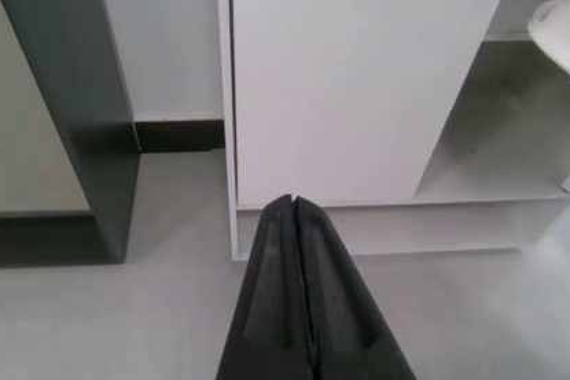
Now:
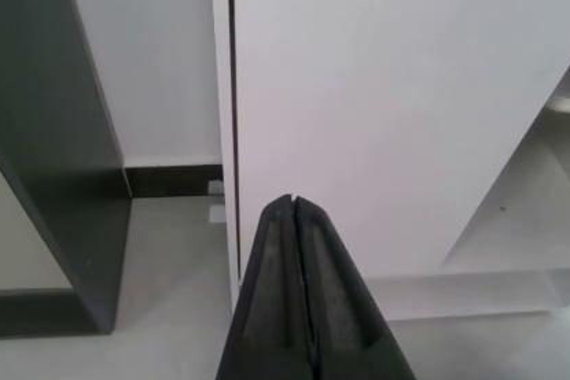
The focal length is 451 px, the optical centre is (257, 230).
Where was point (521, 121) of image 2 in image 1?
[469, 44]
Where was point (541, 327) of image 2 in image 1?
[511, 262]
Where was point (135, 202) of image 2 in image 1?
[143, 157]
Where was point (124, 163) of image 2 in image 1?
[134, 118]
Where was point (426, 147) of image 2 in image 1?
[392, 69]
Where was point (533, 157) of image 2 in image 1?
[502, 108]
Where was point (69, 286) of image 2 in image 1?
[87, 212]
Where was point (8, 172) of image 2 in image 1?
[44, 88]
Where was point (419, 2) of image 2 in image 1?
out of view
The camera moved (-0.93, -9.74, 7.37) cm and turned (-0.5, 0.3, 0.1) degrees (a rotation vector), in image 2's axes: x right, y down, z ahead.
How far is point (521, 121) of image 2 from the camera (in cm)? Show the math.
Same point in image 1: (469, 44)
Lens distortion: small
With the camera's turn undone = (469, 44) rotated by (0.5, -0.3, -0.1) degrees = (467, 39)
Shift in y = 39 - 121 = -82 px
Pixels from centre = 39 - 230 = -191 px
Depth = (focal length × move down - pixels from centre × move ahead) / shift = (451 × (-9.74) - (-191) × 7.37) / (-82) = (-4392.74 - (-1407.67)) / (-82) = -2985.07 / (-82) = 36.4 cm
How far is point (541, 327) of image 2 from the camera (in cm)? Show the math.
Same point in image 1: (511, 262)
Lens distortion: small
With the camera's turn undone = (511, 262) rotated by (0.5, -0.3, -0.1) degrees = (508, 258)
Shift in y = 258 - 327 = -69 px
Pixels from centre = 258 - 230 = 28 px
Depth = (focal length × move down - pixels from centre × move ahead) / shift = (451 × (-9.74) - 28 × 7.37) / (-69) = (-4392.74 - 206.36) / (-69) = -4599.1 / (-69) = 66.7 cm
